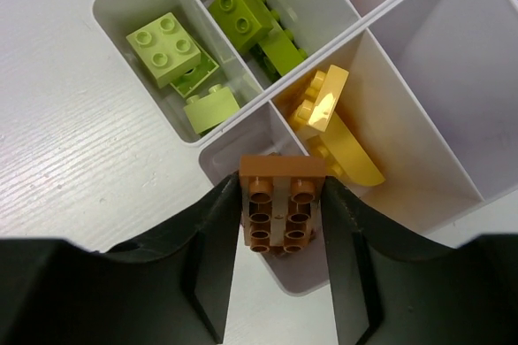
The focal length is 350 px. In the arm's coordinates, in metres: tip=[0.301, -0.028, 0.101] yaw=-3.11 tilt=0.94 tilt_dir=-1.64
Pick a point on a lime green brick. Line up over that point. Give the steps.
Lime green brick: pixel (168, 51)
Going straight down, the gripper lands at: (279, 183)
Offset right in the image ≈ -0.059 m
Offset up in the image ≈ 0.074 m
Image right, in the arm's axes = (cos(yaw), sin(yaw)) = (cos(-3.11), sin(-3.11)) = (-1.000, -0.032)
Image up, in the arm's axes = (-sin(yaw), cos(yaw)) = (0.032, -1.000)
Move = offset right × image right + offset up × image up = -0.059 × (-1.000, -0.032) + 0.074 × (0.032, -1.000) = (0.061, -0.072) m
New position = tip + move = (0.301, -0.028) + (0.061, -0.072) = (0.362, -0.100) m
Length of the move = √(0.061² + (-0.072)²) = 0.094 m
Already lined up (within 0.02 m)? 0.094 ≥ 0.02, so no
